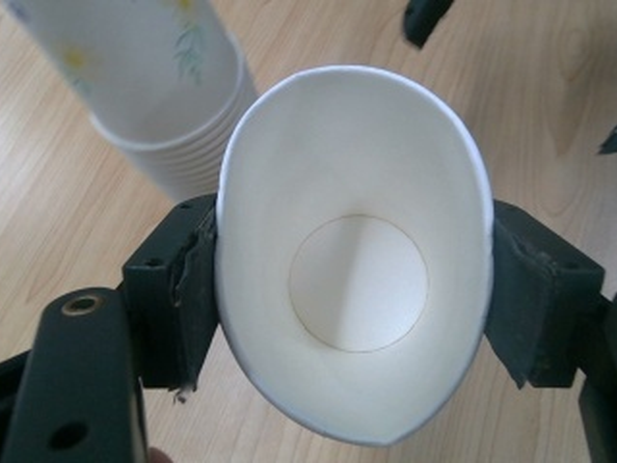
1. Depth estimate for the point at 220,118, please.
17.8 centimetres
2. Say how far the point at 220,118 is from the point at 425,168.
9.8 centimetres
3. Which is the more faraway one, the point at 195,161 or the point at 87,20?
the point at 195,161
4. i need the depth for the point at 425,168
11.5 centimetres
